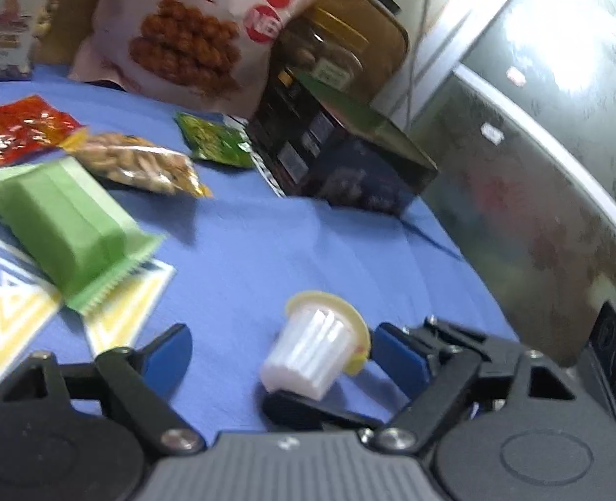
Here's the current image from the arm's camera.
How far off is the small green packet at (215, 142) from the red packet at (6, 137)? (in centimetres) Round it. 19 cm
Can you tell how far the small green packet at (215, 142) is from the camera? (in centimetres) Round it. 31 cm
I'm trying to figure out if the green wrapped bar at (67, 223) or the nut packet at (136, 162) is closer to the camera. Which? the green wrapped bar
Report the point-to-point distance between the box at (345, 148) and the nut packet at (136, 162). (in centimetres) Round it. 18 cm
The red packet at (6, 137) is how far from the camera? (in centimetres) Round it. 15 cm
